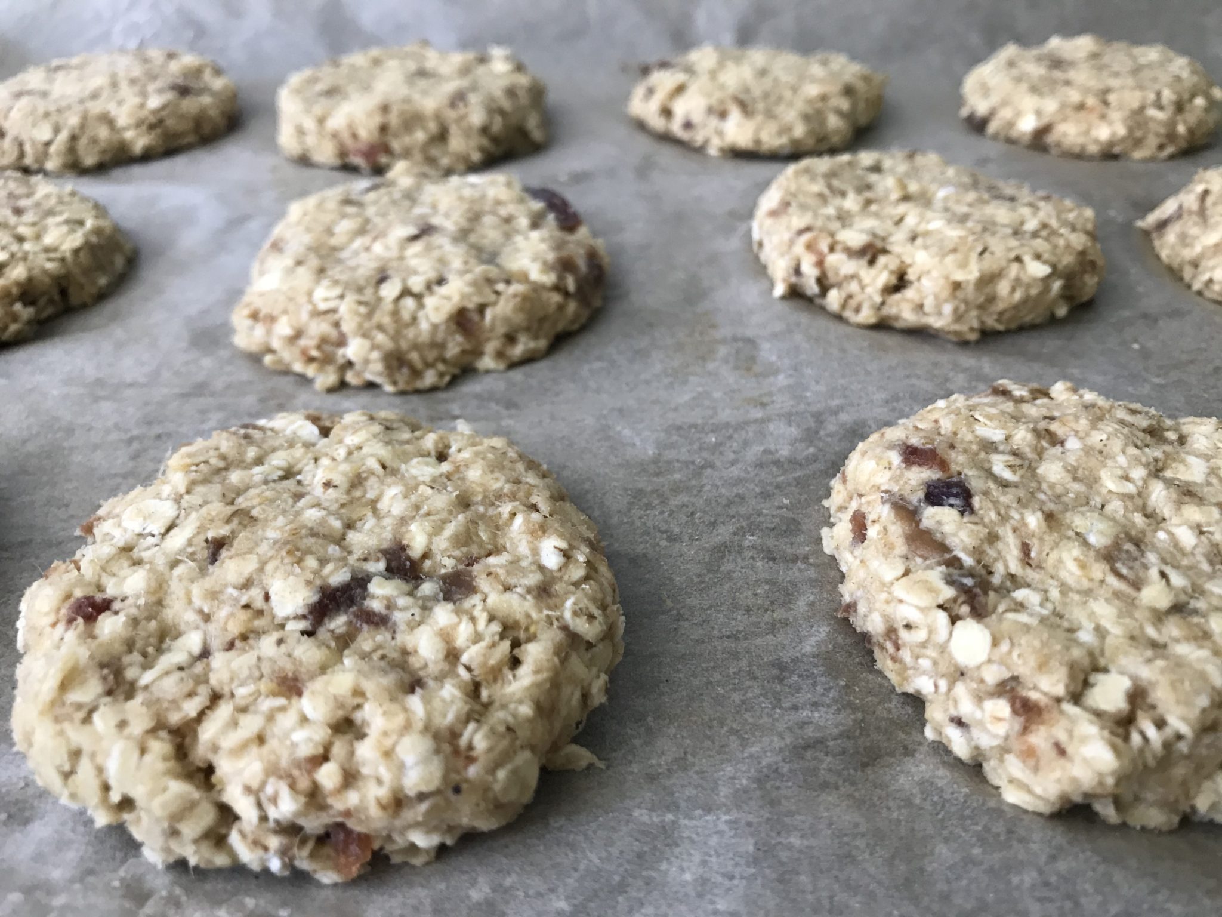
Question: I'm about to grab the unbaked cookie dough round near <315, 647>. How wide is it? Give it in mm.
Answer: I'd estimate 65 mm.

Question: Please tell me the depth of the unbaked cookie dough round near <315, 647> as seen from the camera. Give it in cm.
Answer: It's roughly 15.5 cm from the lens.

